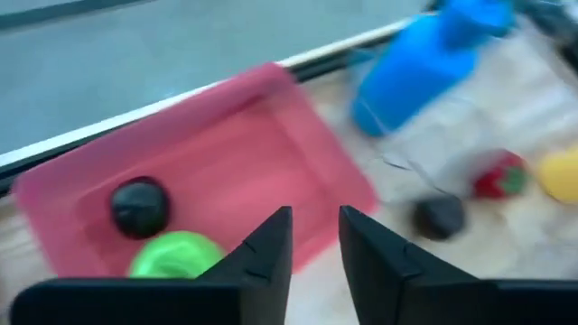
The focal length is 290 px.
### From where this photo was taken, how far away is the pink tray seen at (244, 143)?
33.9 cm

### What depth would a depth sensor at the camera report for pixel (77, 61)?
123.6 cm

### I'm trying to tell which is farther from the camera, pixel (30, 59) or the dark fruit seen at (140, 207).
Pixel (30, 59)

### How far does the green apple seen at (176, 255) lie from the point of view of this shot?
22.5 cm

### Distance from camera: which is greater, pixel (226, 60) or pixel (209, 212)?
Pixel (226, 60)

